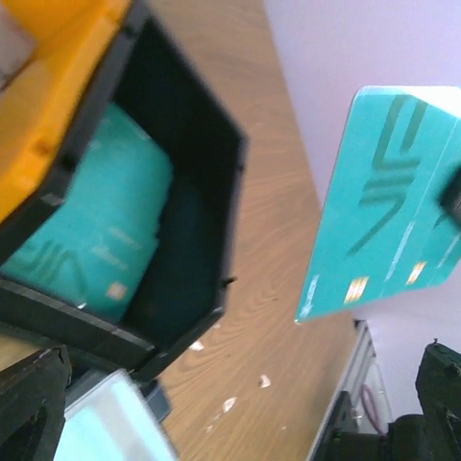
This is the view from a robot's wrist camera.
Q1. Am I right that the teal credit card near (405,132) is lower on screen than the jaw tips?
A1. no

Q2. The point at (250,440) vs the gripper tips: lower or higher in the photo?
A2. lower

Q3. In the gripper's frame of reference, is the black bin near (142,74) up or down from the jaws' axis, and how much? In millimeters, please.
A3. 61 millimeters up

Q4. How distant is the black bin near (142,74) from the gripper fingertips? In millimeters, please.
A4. about 205 millimeters

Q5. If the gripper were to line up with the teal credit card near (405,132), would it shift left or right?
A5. right

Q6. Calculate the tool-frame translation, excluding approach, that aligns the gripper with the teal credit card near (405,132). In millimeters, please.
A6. 47 millimeters right, 52 millimeters up

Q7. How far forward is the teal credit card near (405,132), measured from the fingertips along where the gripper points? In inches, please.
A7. about 1.5 inches

